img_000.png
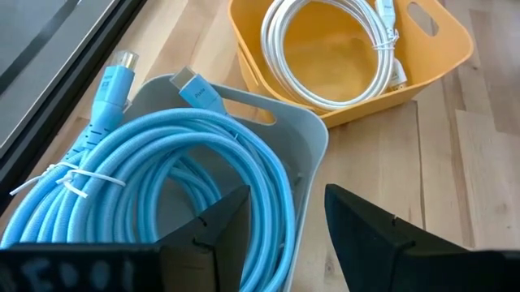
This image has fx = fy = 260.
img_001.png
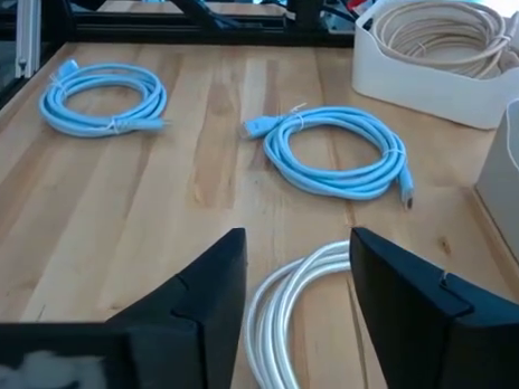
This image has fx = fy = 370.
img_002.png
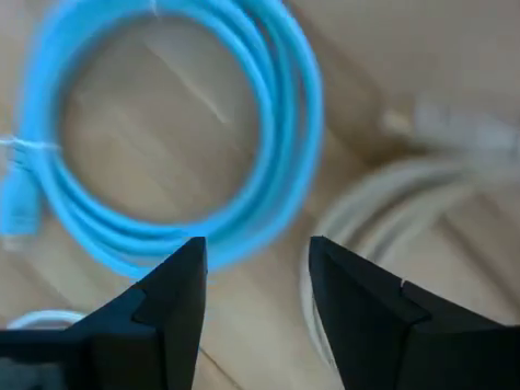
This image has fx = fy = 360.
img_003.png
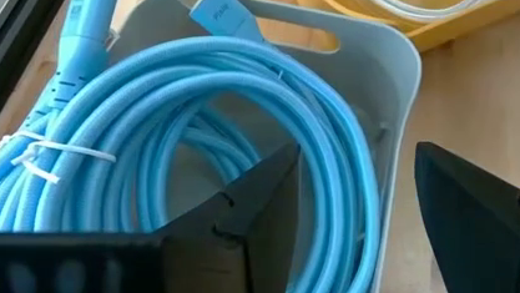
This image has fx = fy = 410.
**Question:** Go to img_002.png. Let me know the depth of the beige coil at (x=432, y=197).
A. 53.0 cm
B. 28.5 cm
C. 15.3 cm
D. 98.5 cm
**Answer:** C

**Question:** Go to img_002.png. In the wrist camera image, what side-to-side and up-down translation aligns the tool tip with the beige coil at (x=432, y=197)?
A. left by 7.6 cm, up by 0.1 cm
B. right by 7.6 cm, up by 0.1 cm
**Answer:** B

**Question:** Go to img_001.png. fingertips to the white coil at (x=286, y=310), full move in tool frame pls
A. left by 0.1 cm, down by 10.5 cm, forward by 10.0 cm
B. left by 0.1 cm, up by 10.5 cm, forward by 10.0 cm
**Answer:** A

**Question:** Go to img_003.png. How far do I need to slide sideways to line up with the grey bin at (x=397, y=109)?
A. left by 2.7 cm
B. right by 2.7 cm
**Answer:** B

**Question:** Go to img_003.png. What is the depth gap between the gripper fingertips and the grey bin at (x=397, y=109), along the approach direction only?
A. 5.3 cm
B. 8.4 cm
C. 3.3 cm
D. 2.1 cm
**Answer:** B

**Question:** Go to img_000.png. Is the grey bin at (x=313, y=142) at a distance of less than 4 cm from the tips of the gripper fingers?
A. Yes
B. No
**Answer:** B

